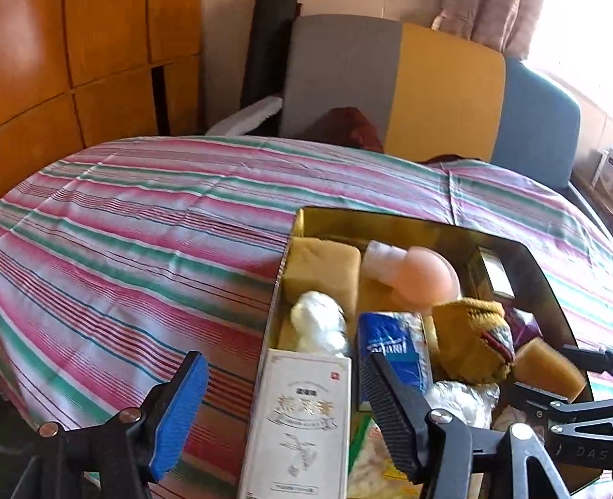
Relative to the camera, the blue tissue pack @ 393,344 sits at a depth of 0.200 metres.
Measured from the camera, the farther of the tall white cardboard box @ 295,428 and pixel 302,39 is pixel 302,39.
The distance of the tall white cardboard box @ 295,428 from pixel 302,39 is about 1.116 metres.
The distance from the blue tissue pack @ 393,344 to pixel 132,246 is 0.302 metres.
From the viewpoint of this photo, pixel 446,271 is 0.254 metres away.
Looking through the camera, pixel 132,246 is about 0.312 metres away.
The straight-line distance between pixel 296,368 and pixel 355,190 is 0.322 metres.
